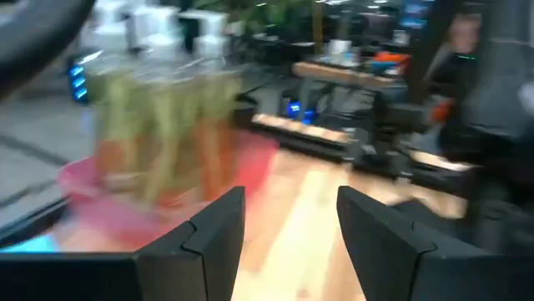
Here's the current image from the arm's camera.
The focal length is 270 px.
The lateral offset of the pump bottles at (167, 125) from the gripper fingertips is 111 millimeters left.
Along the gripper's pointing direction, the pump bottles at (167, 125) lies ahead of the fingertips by 162 millimeters.
